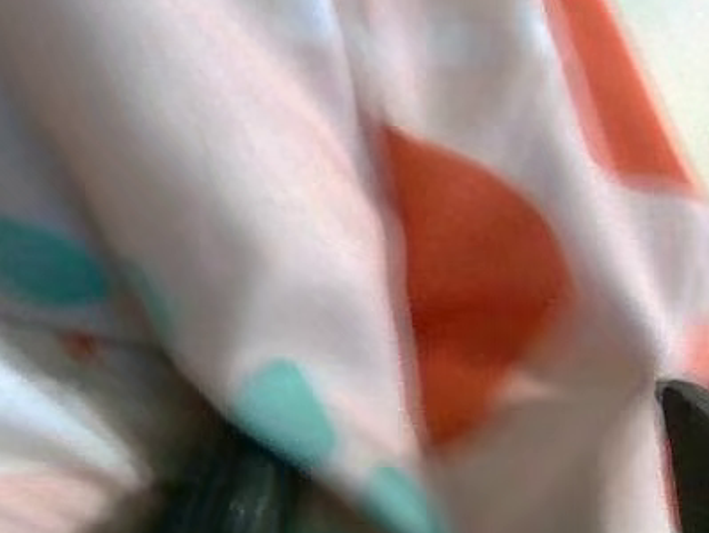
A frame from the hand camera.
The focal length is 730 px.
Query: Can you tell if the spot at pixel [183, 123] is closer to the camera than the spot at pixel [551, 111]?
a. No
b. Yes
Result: b.
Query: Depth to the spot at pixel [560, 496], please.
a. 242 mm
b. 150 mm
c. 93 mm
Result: c.
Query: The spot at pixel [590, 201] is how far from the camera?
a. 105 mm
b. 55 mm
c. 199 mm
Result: a.
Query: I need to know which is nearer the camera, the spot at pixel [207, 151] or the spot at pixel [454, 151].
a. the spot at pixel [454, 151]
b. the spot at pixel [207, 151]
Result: b.
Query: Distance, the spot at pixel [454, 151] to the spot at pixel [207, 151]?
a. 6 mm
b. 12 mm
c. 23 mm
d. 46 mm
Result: d.
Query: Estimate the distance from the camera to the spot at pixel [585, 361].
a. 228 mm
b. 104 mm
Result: b.
